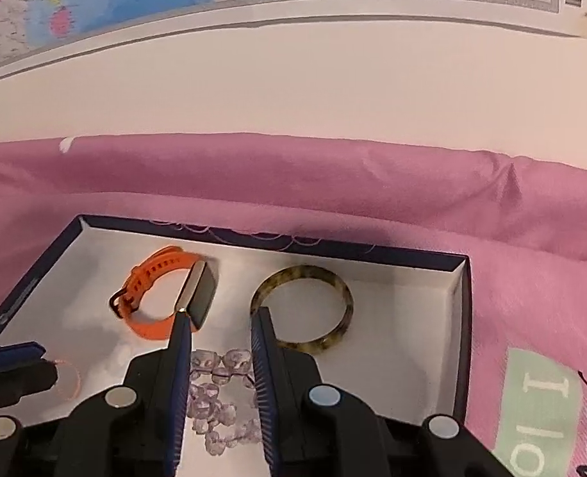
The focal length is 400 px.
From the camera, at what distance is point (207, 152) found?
32.5cm

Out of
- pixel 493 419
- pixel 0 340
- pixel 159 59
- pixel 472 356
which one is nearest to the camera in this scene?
pixel 493 419

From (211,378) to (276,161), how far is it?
20.4cm

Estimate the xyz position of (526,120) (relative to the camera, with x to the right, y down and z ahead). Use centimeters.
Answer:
(16.9, -7.9, 23.4)

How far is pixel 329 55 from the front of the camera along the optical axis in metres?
0.254

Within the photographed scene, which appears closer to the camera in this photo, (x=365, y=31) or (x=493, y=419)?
(x=493, y=419)

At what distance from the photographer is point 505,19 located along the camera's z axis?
0.194 m

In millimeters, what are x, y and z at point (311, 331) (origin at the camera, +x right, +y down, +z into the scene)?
(11, 54, 224)

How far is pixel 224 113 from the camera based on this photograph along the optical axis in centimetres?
31.5

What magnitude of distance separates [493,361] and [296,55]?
236 mm

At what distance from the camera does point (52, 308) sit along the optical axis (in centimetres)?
25.2

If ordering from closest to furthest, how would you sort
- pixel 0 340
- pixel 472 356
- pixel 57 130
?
pixel 472 356, pixel 0 340, pixel 57 130

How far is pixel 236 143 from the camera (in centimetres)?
31.7

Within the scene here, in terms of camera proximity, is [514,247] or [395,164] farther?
[395,164]

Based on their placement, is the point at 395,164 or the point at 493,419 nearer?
the point at 493,419

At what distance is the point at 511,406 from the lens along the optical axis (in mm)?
171

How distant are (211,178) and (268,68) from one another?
0.109 m

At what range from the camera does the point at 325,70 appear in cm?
26.3

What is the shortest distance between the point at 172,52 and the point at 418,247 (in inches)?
9.50

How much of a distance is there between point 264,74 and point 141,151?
14.9 cm

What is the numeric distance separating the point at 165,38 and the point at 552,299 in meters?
0.338

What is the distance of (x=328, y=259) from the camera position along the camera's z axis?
0.243m

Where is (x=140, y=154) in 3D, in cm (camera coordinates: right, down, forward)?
(-14.6, -8.1, 35.1)
